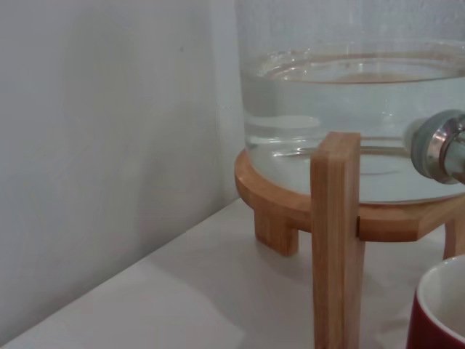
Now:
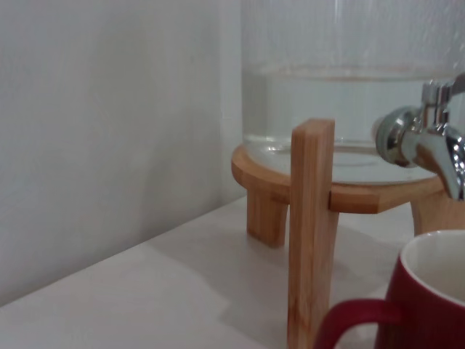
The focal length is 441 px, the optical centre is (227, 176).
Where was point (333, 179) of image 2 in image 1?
[360, 201]
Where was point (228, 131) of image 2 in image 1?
[226, 124]
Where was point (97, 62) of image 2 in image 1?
[68, 66]
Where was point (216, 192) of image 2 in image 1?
[218, 191]
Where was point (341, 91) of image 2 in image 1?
[365, 95]
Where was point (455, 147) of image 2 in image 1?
out of view
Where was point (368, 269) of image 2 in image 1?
[393, 276]
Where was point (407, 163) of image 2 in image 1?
[449, 179]
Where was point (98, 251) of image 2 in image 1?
[92, 276]
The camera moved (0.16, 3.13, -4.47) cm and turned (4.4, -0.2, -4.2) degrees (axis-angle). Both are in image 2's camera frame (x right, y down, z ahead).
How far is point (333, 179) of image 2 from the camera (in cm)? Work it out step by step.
Match in image 1: (360, 201)
Lens distortion: small
Without the rotation = (360, 201) rotated by (-4.4, 0.2, 4.2) degrees = (359, 245)
Shift in y = 245 - 179 = 66 px
Pixels from centre = 245 - 176 = 69 px
Depth = (focal length · move down - pixels from centre · move ahead) / shift = (441 · 3.13 - 69 · (-4.47)) / 66 = (1380.33 - (-308.43)) / 66 = 1688.76 / 66 = 25.6 cm
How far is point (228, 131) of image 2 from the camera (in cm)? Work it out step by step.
Match in image 1: (226, 124)
Lens distortion: small
Without the rotation = (226, 124) rotated by (-4.4, 0.2, 4.2) degrees = (230, 158)
Shift in y = 158 - 131 = 27 px
Pixels from centre = 158 - 176 = -18 px
Depth = (focal length · move down - pixels from centre · move ahead) / shift = (441 · 3.13 - (-18) · (-4.47)) / 27 = (1380.33 - 80.46) / 27 = 1299.87 / 27 = 48.1 cm
